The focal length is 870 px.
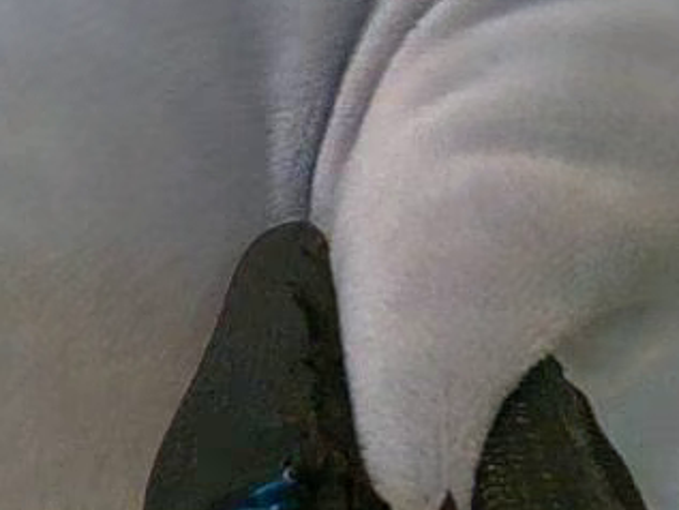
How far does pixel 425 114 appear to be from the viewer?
84mm

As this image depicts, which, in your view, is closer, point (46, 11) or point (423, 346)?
point (423, 346)

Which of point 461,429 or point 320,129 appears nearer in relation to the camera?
point 461,429

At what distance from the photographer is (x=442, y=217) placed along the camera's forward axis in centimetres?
7.4

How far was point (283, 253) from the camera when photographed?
0.272 ft

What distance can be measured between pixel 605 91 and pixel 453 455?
37mm

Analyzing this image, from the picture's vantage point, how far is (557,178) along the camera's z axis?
0.076 metres

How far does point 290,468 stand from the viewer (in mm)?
62

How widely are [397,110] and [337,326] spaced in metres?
0.025

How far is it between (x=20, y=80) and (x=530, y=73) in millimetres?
57

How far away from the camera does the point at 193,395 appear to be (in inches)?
2.77

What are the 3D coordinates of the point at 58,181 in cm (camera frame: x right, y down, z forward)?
(-3.2, -0.8, 9.8)

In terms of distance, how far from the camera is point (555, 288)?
0.073 m

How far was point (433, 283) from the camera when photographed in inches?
2.78

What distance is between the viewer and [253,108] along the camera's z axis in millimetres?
102

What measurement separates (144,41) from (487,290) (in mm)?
54

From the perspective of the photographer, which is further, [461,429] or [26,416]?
[26,416]

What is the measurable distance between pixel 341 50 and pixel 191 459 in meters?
0.053

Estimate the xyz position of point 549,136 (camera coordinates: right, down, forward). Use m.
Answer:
(0.019, -0.011, 0.078)

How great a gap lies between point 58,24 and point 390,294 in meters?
0.056

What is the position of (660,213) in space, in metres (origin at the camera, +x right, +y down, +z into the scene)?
(0.029, -0.004, 0.080)
